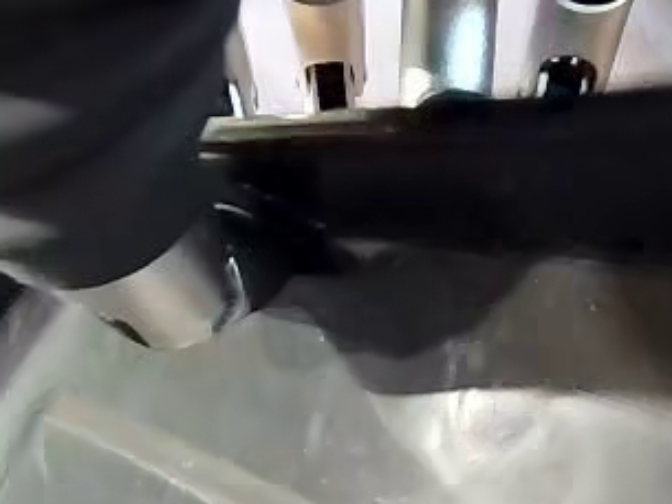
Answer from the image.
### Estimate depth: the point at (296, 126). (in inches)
4.6 inches.

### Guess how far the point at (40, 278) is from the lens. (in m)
0.082 metres.

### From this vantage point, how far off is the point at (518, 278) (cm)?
11.3 centimetres.

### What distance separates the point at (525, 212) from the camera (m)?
0.105 metres.

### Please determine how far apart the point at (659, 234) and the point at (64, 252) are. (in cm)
7.7 centimetres.

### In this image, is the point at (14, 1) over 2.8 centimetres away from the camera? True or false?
True.

